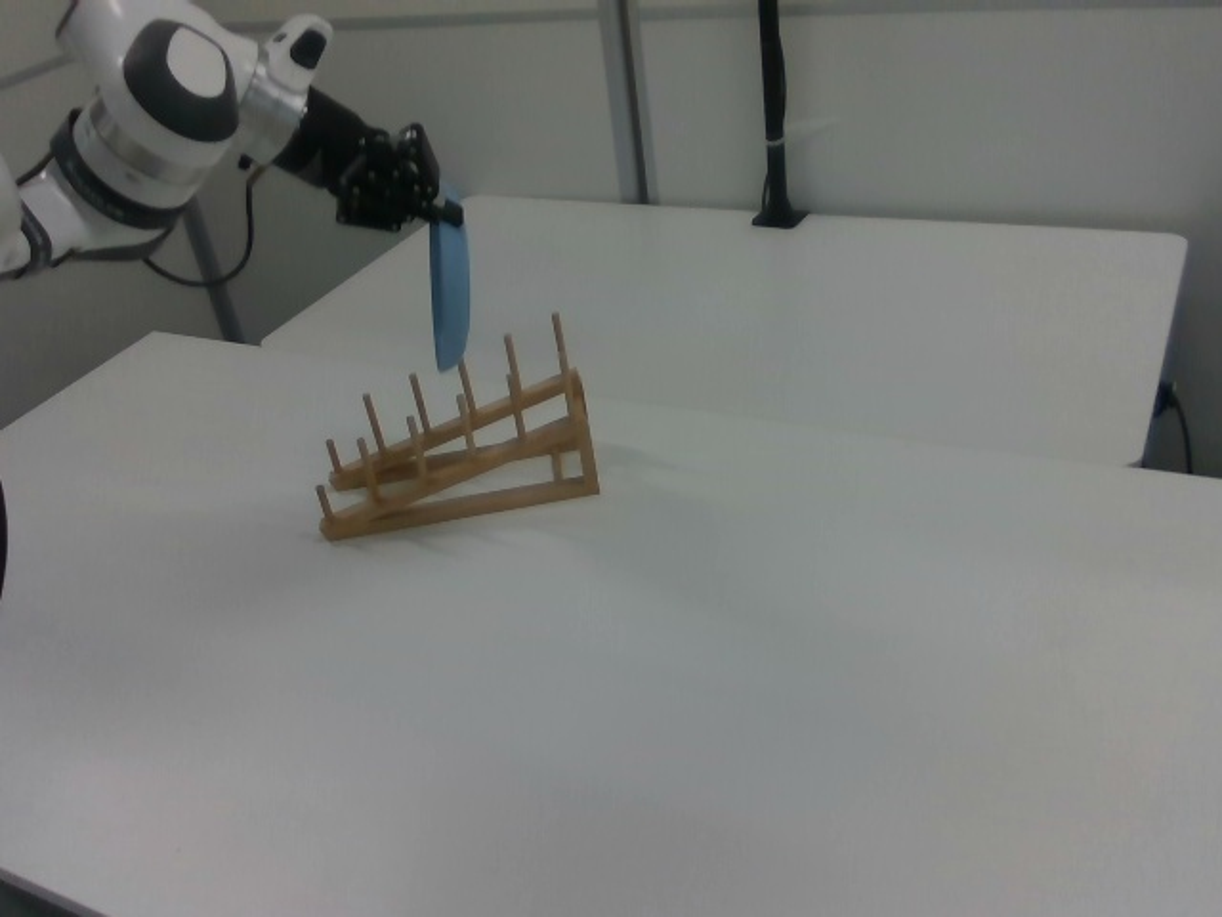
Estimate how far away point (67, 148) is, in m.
0.87
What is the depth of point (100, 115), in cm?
84.1
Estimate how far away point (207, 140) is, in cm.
85.1
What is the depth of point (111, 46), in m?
0.85
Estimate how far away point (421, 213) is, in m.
1.08
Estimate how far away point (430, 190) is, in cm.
104.9
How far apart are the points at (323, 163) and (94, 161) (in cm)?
19.3
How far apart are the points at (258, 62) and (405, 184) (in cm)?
16.4
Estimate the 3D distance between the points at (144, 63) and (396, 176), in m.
0.25
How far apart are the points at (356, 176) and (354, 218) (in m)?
0.05
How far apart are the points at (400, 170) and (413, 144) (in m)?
0.04
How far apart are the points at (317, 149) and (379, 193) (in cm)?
8.3
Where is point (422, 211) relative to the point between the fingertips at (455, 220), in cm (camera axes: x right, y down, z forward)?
-2.7, -0.4, -2.3
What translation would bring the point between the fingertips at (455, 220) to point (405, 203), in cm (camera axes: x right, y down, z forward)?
-4.1, -0.9, -3.3
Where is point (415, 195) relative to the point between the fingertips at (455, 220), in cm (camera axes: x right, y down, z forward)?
-3.0, -1.3, -4.6
